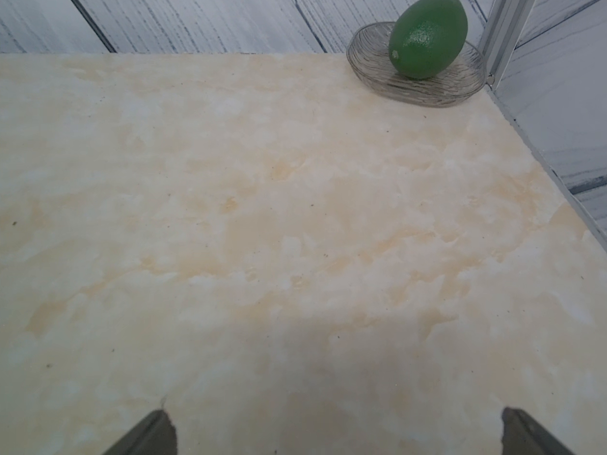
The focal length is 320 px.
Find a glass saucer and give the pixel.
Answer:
[366,68]

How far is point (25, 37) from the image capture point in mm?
347

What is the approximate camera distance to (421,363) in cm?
16.2

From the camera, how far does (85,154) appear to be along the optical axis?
25.7 cm

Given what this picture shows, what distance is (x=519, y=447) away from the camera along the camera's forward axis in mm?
75

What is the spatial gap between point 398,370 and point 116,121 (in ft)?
0.894

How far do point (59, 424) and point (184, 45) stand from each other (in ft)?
1.090

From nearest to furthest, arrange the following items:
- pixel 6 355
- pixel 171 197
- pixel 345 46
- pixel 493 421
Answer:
1. pixel 493 421
2. pixel 6 355
3. pixel 171 197
4. pixel 345 46

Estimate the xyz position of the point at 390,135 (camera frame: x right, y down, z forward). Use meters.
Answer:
(0.075, -0.072, 0.267)

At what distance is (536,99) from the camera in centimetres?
30.6

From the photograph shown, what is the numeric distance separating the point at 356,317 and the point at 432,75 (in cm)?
24.2

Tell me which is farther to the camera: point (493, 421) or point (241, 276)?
point (241, 276)

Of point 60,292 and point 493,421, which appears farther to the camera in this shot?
point 60,292

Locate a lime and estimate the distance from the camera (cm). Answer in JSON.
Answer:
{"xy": [429, 35], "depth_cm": 27.8}

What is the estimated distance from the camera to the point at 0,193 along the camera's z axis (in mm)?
238

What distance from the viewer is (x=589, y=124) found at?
0.263 metres

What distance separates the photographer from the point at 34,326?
18.3 cm

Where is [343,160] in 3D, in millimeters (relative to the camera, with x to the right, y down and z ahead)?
(33, -48, 250)

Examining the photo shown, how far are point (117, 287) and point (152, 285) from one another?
1.8 centimetres
